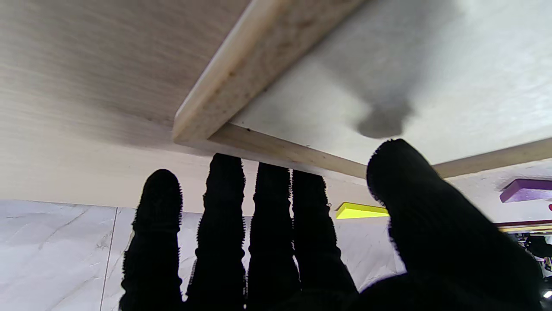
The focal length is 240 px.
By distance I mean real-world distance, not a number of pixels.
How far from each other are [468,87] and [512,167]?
0.284ft

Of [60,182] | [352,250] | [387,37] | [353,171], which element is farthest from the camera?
[352,250]

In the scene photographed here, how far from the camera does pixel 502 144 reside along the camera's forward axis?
117mm

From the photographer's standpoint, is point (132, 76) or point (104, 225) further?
point (104, 225)

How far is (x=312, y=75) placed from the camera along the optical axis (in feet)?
0.20

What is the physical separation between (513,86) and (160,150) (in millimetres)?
150

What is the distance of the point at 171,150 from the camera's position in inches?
5.08

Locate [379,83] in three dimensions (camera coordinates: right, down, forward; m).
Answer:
(0.034, -0.024, 0.073)

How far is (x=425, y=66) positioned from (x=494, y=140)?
81 millimetres

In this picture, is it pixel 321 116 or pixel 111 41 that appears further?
pixel 321 116

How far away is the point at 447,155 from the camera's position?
0.426 feet

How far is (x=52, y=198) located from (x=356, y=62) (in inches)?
12.75

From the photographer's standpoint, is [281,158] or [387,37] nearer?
[387,37]

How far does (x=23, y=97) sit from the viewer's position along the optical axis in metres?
0.08

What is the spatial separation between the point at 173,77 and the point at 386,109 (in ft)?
0.24

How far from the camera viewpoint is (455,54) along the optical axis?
0.06 meters

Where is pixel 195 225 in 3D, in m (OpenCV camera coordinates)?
(-0.138, 0.125, 0.444)

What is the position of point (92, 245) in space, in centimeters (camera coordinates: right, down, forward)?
(-26.2, 12.8, 34.7)

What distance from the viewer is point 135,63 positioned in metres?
0.07

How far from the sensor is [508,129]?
101 millimetres

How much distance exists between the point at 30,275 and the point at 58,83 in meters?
0.37

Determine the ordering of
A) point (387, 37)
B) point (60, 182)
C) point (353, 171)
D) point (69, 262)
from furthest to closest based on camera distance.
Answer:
point (69, 262) → point (60, 182) → point (353, 171) → point (387, 37)

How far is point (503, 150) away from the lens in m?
0.12
